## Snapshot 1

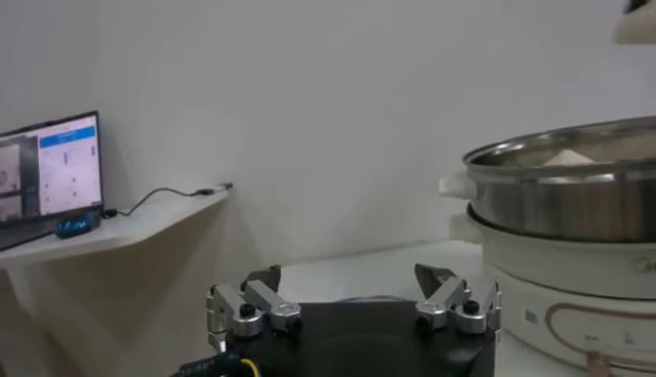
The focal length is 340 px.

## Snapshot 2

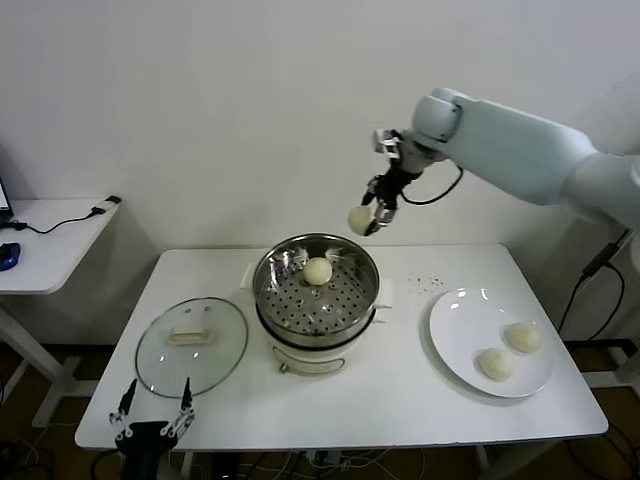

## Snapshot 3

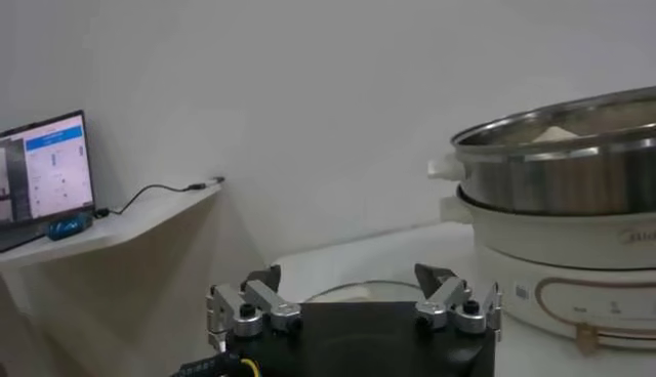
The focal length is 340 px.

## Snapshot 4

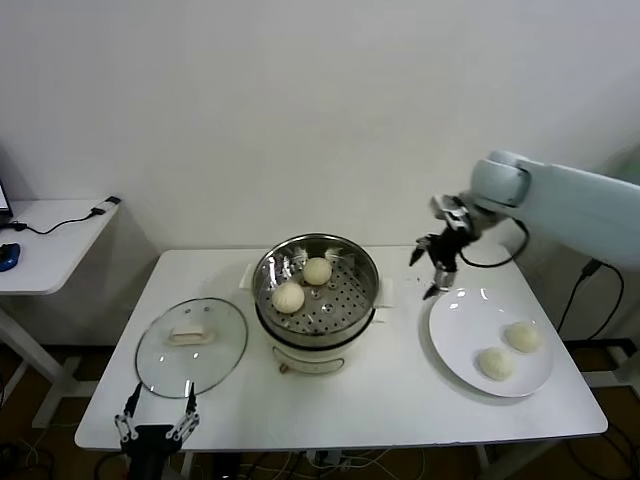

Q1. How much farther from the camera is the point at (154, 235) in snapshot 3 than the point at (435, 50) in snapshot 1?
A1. 16.8 cm

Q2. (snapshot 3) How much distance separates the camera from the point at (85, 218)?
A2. 59.0 cm

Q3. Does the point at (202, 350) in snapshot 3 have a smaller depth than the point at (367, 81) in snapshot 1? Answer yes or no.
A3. no

